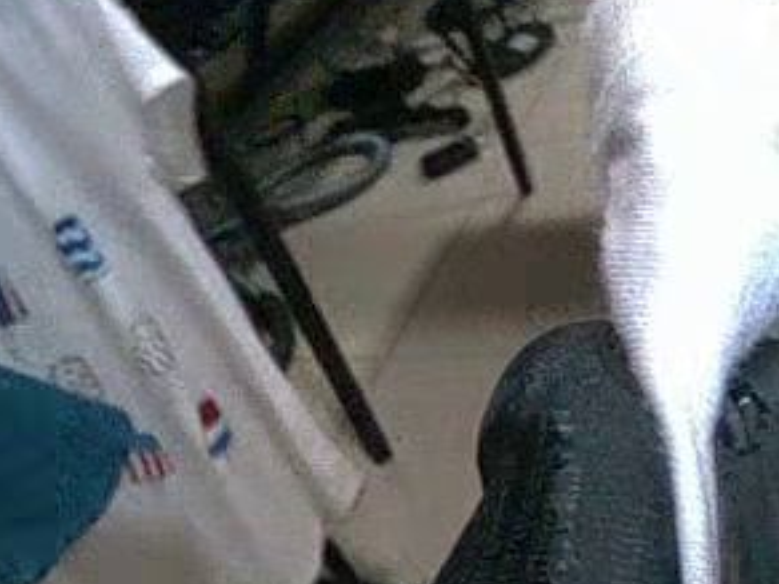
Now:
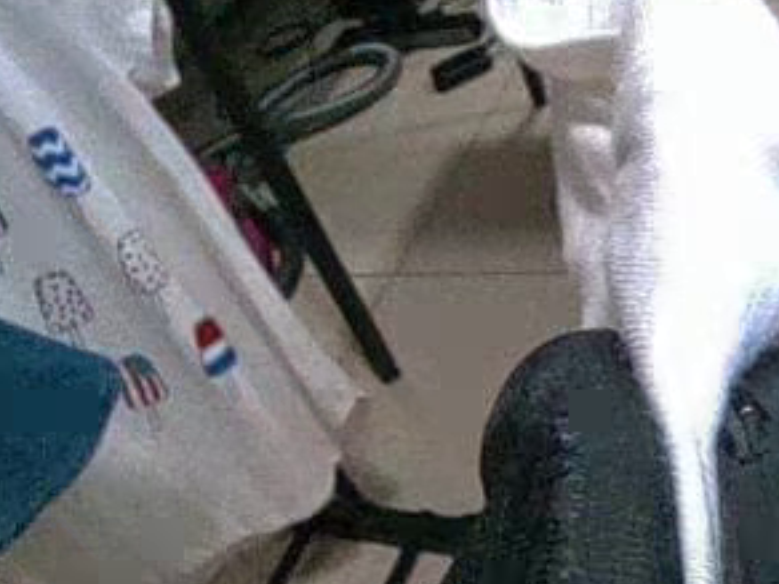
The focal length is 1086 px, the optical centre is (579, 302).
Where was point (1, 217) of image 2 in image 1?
[20, 305]
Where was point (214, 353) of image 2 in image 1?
[215, 432]
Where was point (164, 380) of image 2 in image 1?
[168, 457]
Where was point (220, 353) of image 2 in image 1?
[220, 432]
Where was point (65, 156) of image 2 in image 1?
[85, 242]
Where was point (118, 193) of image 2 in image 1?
[133, 278]
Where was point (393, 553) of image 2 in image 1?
out of view
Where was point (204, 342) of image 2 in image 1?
[206, 421]
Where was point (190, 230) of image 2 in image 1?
[200, 312]
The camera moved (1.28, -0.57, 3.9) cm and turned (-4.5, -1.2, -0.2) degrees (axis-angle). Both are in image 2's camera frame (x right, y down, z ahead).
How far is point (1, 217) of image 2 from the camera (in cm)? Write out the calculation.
Same point in image 1: (20, 305)
Lens distortion: small
Corrected for the turn = (20, 305) rotated by (4.5, 1.2, 0.2) degrees = (47, 218)
Disparity in x = 47 - 1 = 46 px
Pixels from centre = 47 - 579 = -532 px
Depth = (focal length * move right - pixels from centre * move ahead) / disparity = (1086 * 1.28 - (-532) * 3.9) / 46 = (1390.08 - (-2074.8)) / 46 = 3464.88 / 46 = 75.3 cm
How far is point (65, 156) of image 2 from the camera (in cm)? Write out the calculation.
Same point in image 1: (85, 242)
Lens distortion: small
Corrected for the turn = (85, 242) rotated by (4.5, 1.2, 0.2) degrees = (109, 155)
Disparity in x = 109 - 65 = 44 px
Pixels from centre = 109 - 579 = -470 px
Depth = (focal length * move right - pixels from centre * move ahead) / disparity = (1086 * 1.28 - (-470) * 3.9) / 44 = (1390.08 - (-1833)) / 44 = 3223.08 / 44 = 73.3 cm
